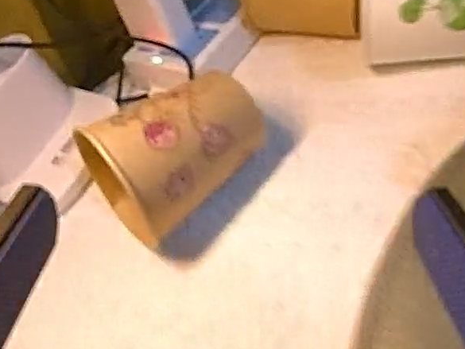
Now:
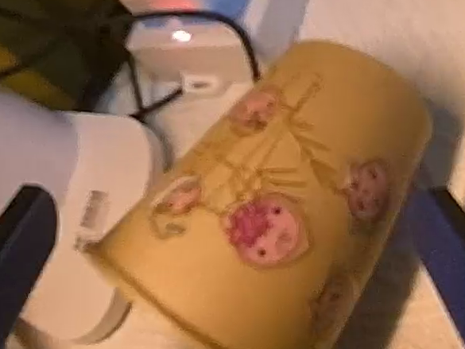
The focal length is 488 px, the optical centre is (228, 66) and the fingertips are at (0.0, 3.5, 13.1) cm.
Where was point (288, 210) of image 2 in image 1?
[174, 129]
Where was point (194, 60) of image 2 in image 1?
[159, 76]
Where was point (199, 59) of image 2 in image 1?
[162, 77]
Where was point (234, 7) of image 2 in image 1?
[192, 52]
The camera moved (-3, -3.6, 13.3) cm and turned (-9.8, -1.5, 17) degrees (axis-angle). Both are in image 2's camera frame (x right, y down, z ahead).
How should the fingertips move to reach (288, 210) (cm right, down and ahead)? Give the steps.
Match in image 1: (174, 129)
Lens distortion: small
Corrected for the turn = (174, 129) rotated by (9.8, 1.5, -17) degrees = (195, 57)
Shift in y = 57 − 210 = -153 px
Pixels from centre = 57 − 66 = -9 px
Depth = (focal length × move down − pixels from centre × move ahead) / shift = (488 × (-3.6) − (-9) × 13.3) / (-153) = (-1756.8 − (-119.7)) / (-153) = -1637.1 / (-153) = 10.7 cm
Right of the camera ≈ 1.4 cm
Down from the camera ≈ 3.3 cm
Offset = (right, down, depth) − fingertips = (1.4, 3.3, 10.7) − (0.0, 3.5, 13.1) = (1.4, -0.2, -2.4) cm
Between the fingers? yes
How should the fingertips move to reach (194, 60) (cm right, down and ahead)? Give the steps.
Match in image 1: (159, 76)
Lens distortion: small
Corrected for the turn = (159, 76) rotated by (9.8, 1.5, -17) degrees = (165, 11)
Shift in y = 11 − 60 = -49 px
Pixels from centre = 11 − 66 = -55 px
Depth = (focal length × move down − pixels from centre × move ahead) / shift = (488 × (-3.6) − (-55) × 13.3) / (-49) = (-1756.8 − (-731.5)) / (-49) = -1025.3 / (-49) = 20.9 cm
Right of the camera = (x − centre x) × depth / focal length = (194 − 228) × 20.9 / 488 = -1.5 cm
Down from the camera = (y − centre y) × depth / focal length = (60 − 66) × 20.9 / 488 = -0.3 cm
Offset = (right, down, depth) − fingertips = (-1.5, -0.3, 20.9) − (0.0, 3.5, 13.1) = (-1.5, -3.8, 7.8) cm
Between the fingers? no
